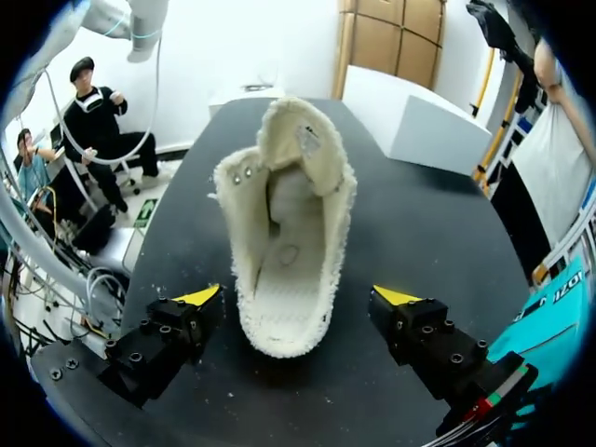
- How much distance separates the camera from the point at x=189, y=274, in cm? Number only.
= 17.7
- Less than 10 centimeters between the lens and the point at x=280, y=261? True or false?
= False
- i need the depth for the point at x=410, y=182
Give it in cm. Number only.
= 30.2
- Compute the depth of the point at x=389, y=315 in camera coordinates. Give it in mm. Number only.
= 78
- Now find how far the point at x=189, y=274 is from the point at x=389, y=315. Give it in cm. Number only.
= 18.5
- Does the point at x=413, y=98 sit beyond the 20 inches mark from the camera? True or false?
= False
